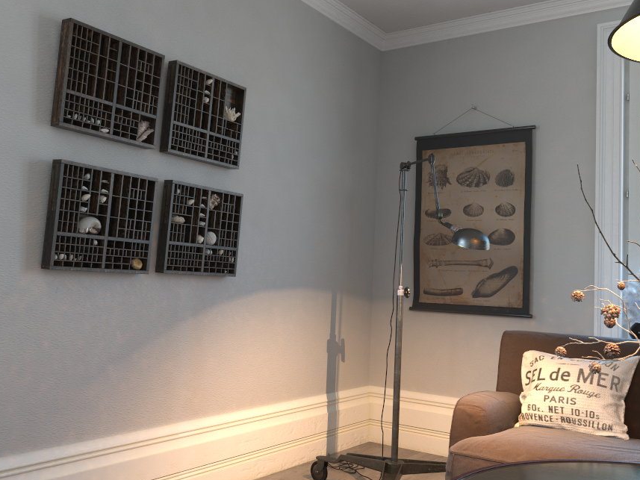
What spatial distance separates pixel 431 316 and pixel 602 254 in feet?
3.64

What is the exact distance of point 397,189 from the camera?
444cm

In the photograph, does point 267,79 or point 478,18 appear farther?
point 478,18

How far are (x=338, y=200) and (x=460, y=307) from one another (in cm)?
101

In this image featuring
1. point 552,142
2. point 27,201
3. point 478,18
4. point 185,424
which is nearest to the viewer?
point 27,201

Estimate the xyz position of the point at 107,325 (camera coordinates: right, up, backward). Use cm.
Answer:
(-87, -35, -274)

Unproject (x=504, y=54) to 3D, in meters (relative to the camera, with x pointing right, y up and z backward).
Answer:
(1.14, 1.15, -4.08)

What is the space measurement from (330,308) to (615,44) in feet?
8.65

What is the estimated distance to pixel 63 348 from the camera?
8.44 ft

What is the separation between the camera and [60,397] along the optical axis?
8.42 ft

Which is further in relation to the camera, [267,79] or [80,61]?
[267,79]

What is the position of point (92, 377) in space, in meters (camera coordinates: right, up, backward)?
(-0.92, -0.55, -2.68)

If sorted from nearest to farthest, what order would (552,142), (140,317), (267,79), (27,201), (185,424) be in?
(27,201) < (140,317) < (185,424) < (267,79) < (552,142)

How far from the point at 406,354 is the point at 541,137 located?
160cm

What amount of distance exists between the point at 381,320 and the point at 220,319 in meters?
1.47

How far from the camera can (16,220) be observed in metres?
2.41

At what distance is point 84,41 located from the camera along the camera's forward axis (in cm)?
257

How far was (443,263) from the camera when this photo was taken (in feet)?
13.7

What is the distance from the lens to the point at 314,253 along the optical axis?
12.9 feet

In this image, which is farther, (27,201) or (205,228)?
(205,228)

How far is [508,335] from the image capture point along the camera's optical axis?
3.35 meters

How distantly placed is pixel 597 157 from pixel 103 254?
8.78 feet

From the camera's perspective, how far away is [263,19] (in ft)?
11.7
